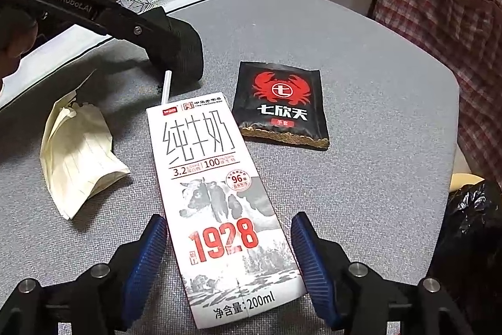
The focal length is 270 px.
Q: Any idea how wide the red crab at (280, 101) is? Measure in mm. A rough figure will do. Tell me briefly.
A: Best guess: 71 millimetres.
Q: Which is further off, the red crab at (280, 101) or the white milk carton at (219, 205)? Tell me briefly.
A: The red crab is further away.
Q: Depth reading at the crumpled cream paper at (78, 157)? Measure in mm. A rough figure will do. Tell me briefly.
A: That's 150 millimetres.
